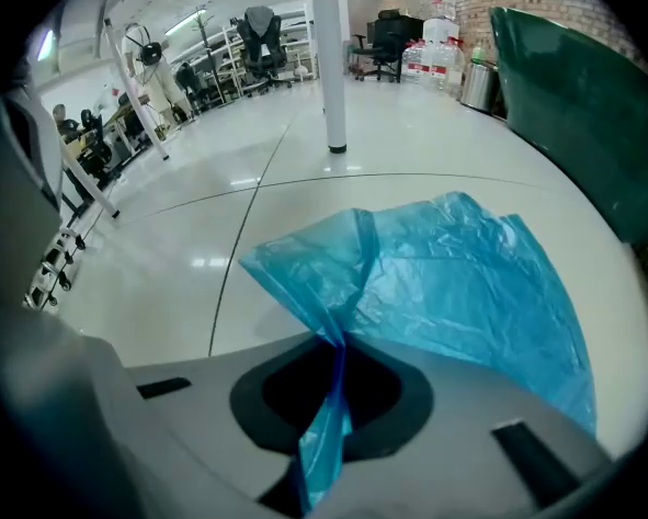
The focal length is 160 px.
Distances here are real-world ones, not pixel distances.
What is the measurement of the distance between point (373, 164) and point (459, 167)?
156mm

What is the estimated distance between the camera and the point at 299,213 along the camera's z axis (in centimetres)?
18.2

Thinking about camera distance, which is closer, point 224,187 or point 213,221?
point 213,221

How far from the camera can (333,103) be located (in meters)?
0.181

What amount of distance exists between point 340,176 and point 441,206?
0.138 meters

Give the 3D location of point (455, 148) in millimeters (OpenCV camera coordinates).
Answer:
(270, -225, 239)

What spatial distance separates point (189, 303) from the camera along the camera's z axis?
141 mm

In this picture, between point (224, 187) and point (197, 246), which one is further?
point (224, 187)

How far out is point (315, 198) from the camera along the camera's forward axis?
0.192 meters

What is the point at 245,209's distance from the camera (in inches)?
7.83

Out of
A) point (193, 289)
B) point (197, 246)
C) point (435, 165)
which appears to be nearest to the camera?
point (193, 289)

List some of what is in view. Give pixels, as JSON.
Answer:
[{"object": "film", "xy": [463, 288]}, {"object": "white post", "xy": [331, 58]}]

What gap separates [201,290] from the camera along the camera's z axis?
147mm

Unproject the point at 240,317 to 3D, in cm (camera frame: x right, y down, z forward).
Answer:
(-7.0, 5.0, 13.0)

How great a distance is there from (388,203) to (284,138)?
0.989ft

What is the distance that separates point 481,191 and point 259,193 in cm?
32.4

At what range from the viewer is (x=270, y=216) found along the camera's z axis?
18.6cm

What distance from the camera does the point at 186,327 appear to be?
5.06 inches
